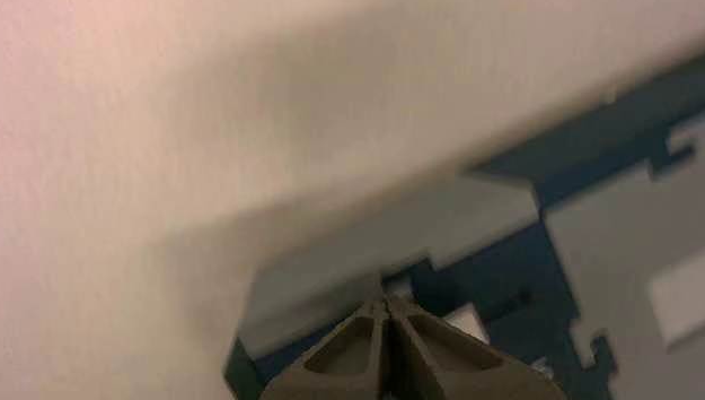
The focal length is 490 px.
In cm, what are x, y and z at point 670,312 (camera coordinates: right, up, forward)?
(10.6, -3.8, 16.0)

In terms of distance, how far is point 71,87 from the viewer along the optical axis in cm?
21.3

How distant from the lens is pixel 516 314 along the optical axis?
0.153 m

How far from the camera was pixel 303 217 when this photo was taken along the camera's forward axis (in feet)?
0.749

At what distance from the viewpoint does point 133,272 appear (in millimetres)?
224

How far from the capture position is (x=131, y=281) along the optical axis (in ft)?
0.734

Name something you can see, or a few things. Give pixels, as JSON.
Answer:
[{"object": "knob", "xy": [469, 321]}]

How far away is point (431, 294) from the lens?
5.85 inches

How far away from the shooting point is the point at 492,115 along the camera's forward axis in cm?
23.2

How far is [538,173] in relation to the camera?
0.159 m

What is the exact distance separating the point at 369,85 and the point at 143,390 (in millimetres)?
180

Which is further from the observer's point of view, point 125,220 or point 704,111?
point 125,220

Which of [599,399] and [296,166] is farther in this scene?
[296,166]

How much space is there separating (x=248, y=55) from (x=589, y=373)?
7.24 inches

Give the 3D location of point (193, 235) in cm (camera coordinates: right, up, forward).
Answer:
(-7.3, -1.7, 22.4)

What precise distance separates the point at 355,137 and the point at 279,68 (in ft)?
0.149

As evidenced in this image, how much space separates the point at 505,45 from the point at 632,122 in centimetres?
8.2

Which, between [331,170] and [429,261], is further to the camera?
[331,170]
